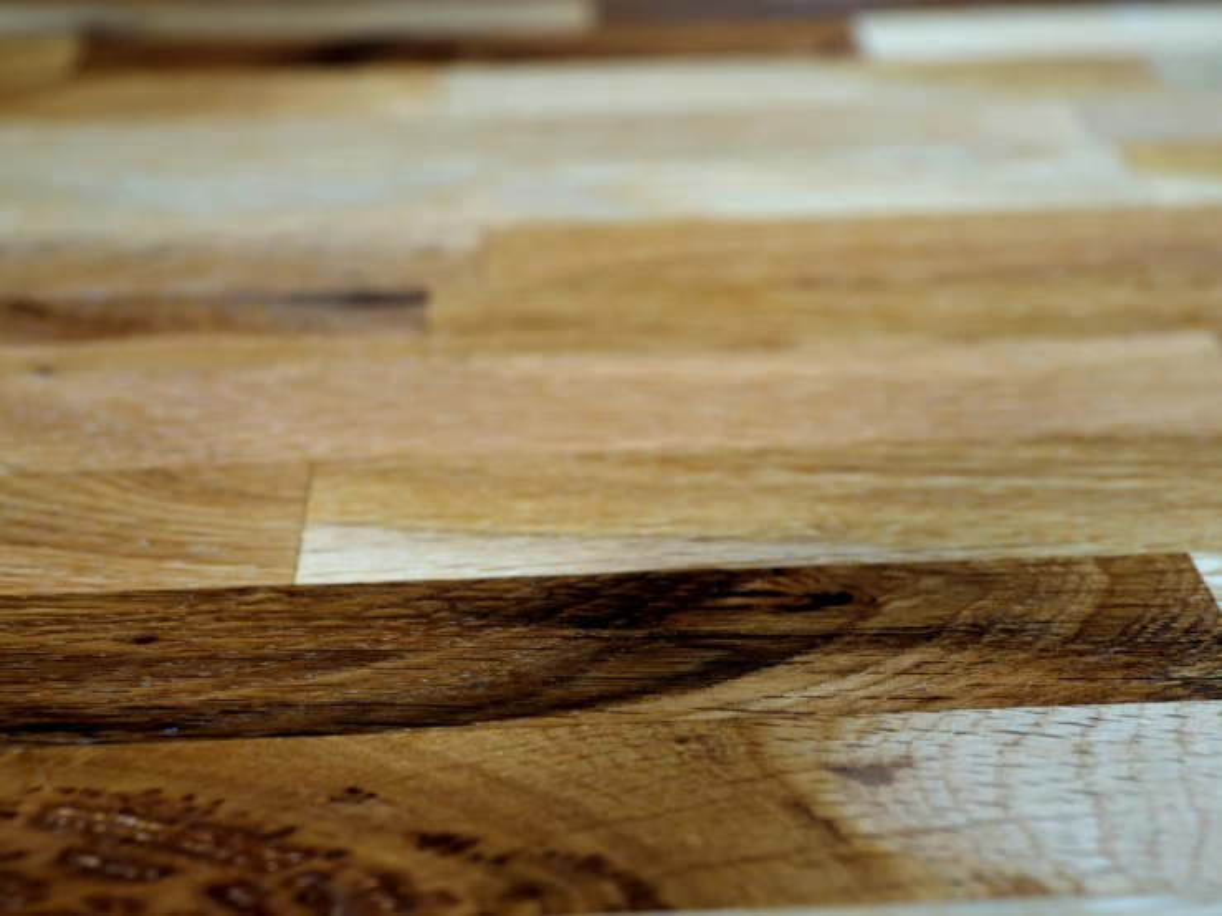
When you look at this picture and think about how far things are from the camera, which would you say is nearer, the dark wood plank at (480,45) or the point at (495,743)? The point at (495,743).
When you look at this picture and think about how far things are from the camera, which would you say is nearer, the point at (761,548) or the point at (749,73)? The point at (761,548).
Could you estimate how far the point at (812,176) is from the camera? 0.41 meters.
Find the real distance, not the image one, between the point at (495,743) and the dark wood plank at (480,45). 0.22 meters.
